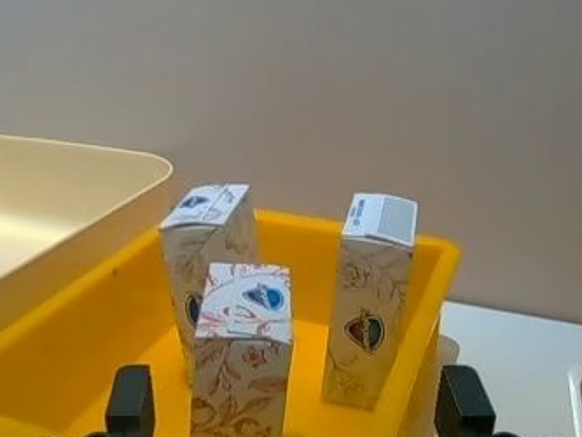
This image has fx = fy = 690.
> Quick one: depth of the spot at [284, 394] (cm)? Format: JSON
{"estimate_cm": 24.8}
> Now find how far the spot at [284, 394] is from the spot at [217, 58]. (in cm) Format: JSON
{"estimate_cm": 30.2}
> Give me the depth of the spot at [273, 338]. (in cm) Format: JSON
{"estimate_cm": 24.0}
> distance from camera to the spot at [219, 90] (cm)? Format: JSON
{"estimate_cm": 49.6}
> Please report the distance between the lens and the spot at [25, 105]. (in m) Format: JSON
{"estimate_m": 0.564}
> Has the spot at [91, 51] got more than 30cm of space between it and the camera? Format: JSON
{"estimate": true}
